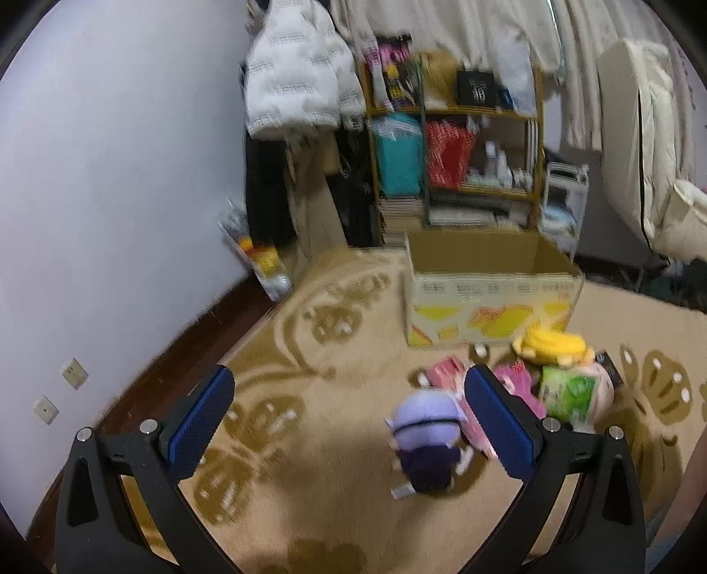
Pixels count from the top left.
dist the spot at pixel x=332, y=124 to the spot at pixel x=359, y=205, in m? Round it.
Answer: 0.50 meters
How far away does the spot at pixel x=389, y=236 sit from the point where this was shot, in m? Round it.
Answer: 1.19 meters
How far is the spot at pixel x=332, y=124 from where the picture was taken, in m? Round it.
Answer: 0.75 meters
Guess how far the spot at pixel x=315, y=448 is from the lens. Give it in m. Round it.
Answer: 0.26 meters
